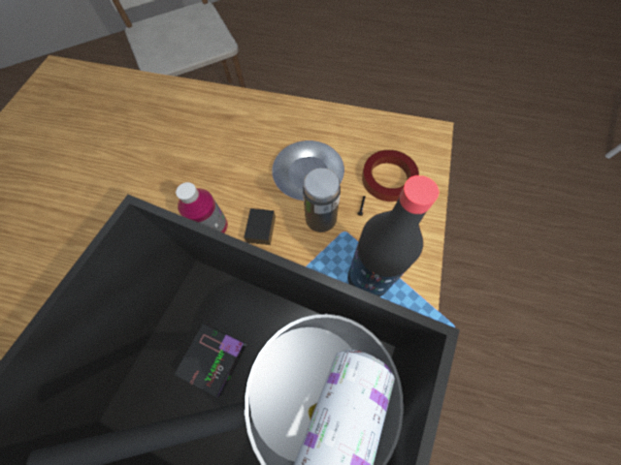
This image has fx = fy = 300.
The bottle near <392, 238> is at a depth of 327 mm.
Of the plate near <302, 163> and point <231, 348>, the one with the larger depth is the plate near <302, 163>.
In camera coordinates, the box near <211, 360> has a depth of 465 mm.
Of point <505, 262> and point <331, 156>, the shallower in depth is point <331, 156>.
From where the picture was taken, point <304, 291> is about 394 mm away.
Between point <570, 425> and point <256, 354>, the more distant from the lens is point <570, 425>.
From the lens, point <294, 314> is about 517 mm away.
